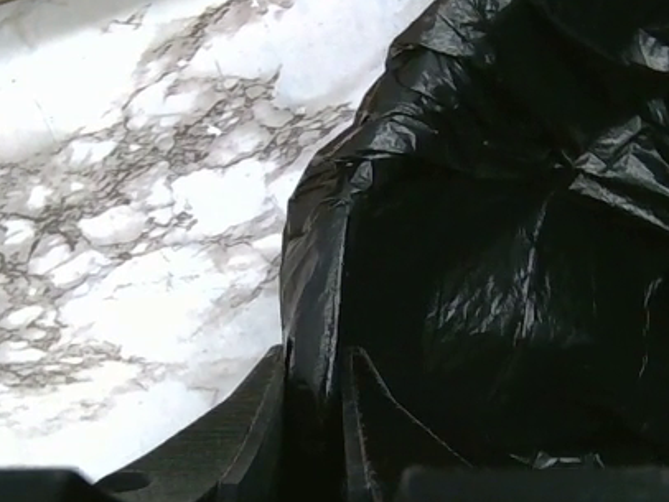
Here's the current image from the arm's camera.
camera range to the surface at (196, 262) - 39.3 centimetres
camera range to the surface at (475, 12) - 12.9 centimetres
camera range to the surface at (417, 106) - 12.9 centimetres
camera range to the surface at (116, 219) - 39.4 centimetres
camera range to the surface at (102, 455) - 37.6 centimetres
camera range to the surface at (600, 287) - 19.2 centimetres
